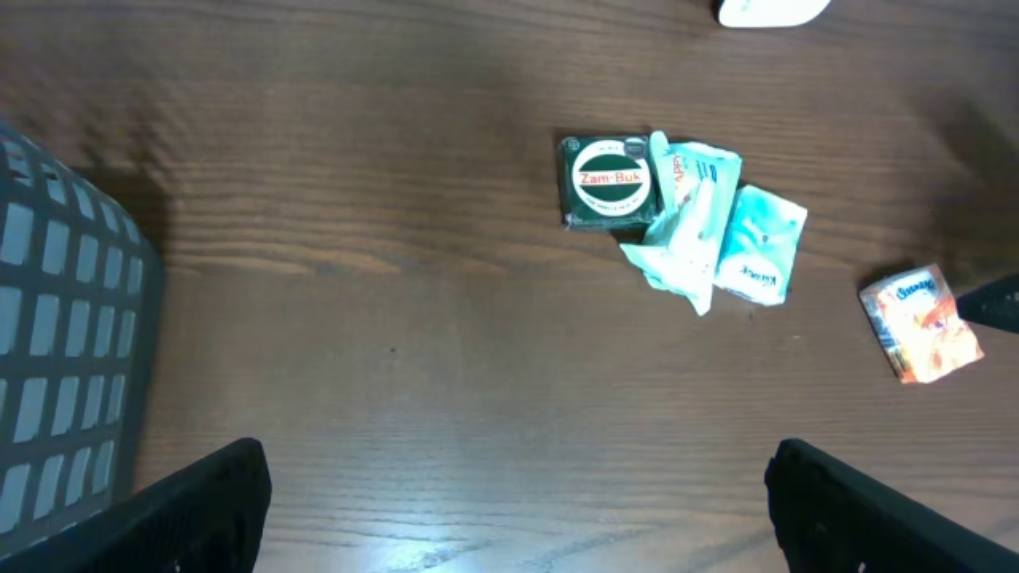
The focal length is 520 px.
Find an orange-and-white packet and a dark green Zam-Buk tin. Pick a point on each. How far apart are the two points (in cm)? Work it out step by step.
Orange-and-white packet: pixel (929, 341), depth ≈ 36.8 cm
Dark green Zam-Buk tin: pixel (610, 191), depth ≈ 36.1 cm
Gap across the image ≈ 25.4 cm
Depth gap = 36.8 - 36.1 = 0.7 cm
Total distance = √(gap across the image² + depth gap²) = √(25.4² + 0.7²) = 25.4 cm
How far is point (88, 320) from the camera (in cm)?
25.5
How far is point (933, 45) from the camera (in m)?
0.439
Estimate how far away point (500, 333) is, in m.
0.363
